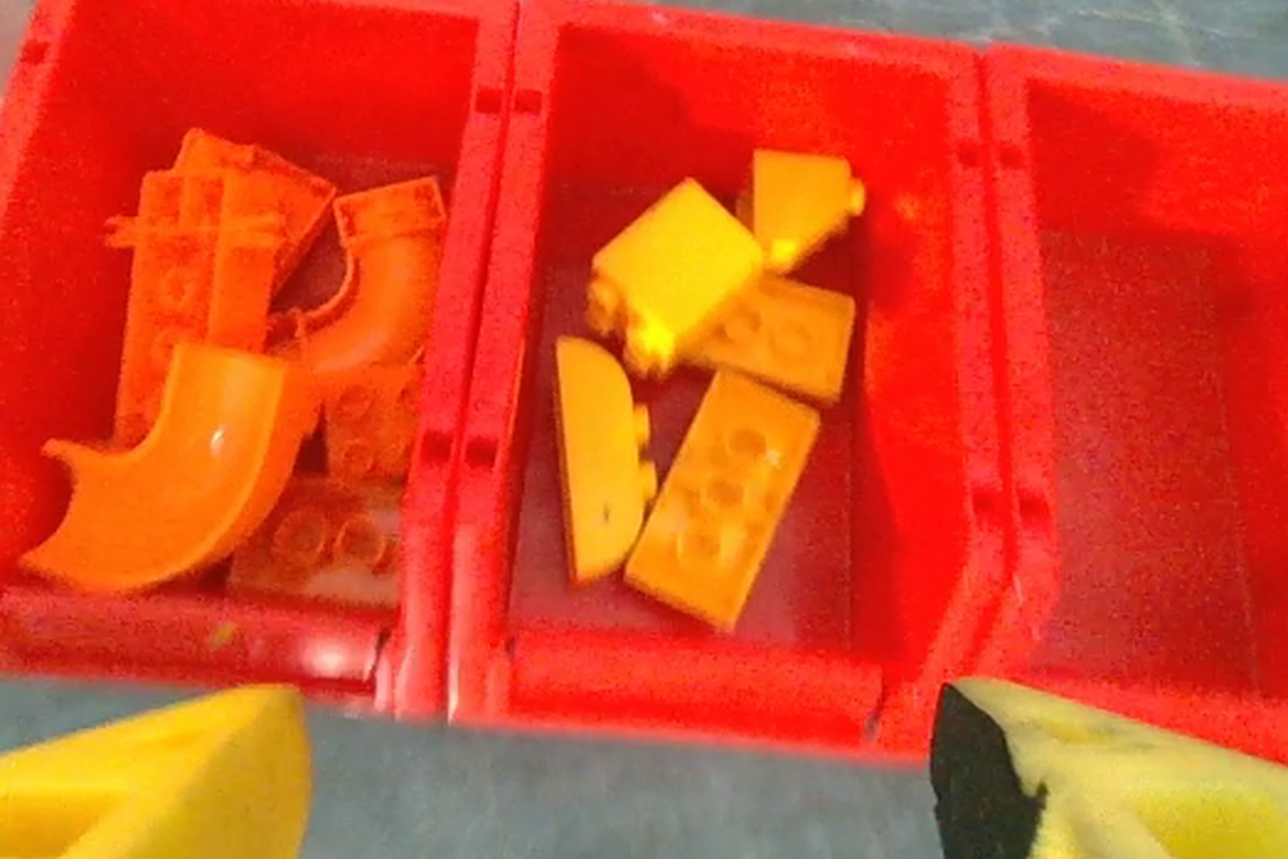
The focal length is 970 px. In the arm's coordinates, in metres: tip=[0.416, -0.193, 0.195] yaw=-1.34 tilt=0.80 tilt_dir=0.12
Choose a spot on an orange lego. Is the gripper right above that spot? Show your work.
Orange lego: at (156, 510)
Where the gripper would land: (549, 727)
Gap right in the picture ≈ -0.096 m
Gap up in the picture ≈ 0.050 m
Picture right, in the arm's axes = (cos(yaw), sin(yaw)) = (cos(-1.34), sin(-1.34)) = (0.229, -0.973)
Picture up, in the arm's axes = (-sin(yaw), cos(yaw)) = (0.973, 0.229)
Move = gap right × picture right + gap up × picture up = -0.096 × (0.229, -0.973) + 0.050 × (0.973, 0.229) = (0.027, 0.105) m
Target = tip + move = (0.416, -0.193) + (0.027, 0.105) = (0.443, -0.088) m
Length of the move = √(0.027² + 0.105²) = 0.108 m
Lined up (within 0.02 m)? 0.108 ≥ 0.02, so no
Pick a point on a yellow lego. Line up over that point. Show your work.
Yellow lego: at (786, 331)
Where the gripper would land: (549, 727)
Gap right in the picture ≈ 0.072 m
Gap up in the picture ≈ 0.114 m
Picture right, in the arm's axes = (cos(yaw), sin(yaw)) = (cos(-1.34), sin(-1.34)) = (0.229, -0.973)
Picture up, in the arm's axes = (-sin(yaw), cos(yaw)) = (0.973, 0.229)
Move = gap right × picture right + gap up × picture up = 0.072 × (0.229, -0.973) + 0.114 × (0.973, 0.229) = (0.127, -0.044) m
Target = tip + move = (0.416, -0.193) + (0.127, -0.044) = (0.543, -0.237) m
Length of the move = √(0.127² + (-0.044)²) = 0.134 m
Already lined up (within 0.02 m)? 0.134 ≥ 0.02, so no
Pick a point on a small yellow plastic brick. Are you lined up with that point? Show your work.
Small yellow plastic brick: at (737, 471)
Where the gripper would land: (549, 727)
Gap right in the picture ≈ 0.051 m
Gap up in the picture ≈ 0.066 m
Picture right, in the arm's axes = (cos(yaw), sin(yaw)) = (cos(-1.34), sin(-1.34)) = (0.229, -0.973)
Picture up, in the arm's axes = (-sin(yaw), cos(yaw)) = (0.973, 0.229)
Move = gap right × picture right + gap up × picture up = 0.051 × (0.229, -0.973) + 0.066 × (0.973, 0.229) = (0.076, -0.035) m
Target = tip + move = (0.416, -0.193) + (0.076, -0.035) = (0.492, -0.228) m
Length of the move = √(0.076² + (-0.035)²) = 0.084 m
Lined up (within 0.02 m)? 0.084 ≥ 0.02, so no
